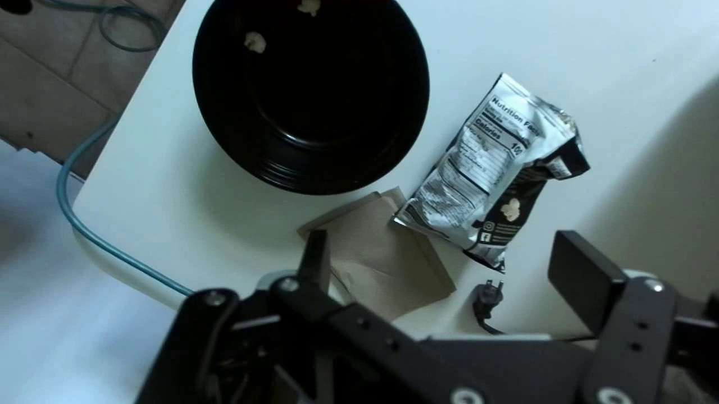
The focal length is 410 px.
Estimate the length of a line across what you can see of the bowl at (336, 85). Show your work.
Real size ~ 17.9 cm
Edges: (196, 97), (428, 97)
Size in pixels = 428 - 196 = 232 px
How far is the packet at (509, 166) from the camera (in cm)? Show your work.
Real size ~ 15.1 cm
Edges: (452, 243), (556, 106)
Size in pixels = sqrt((556 - 452)**2 + (243 - 106)**2) = 172 px
Depth = focal length * real size / size in pixels = 410 * 15.1 / 172 = 36.0 cm
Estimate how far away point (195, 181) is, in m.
0.43
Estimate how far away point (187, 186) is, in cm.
42.9
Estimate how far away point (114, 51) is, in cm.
111.7
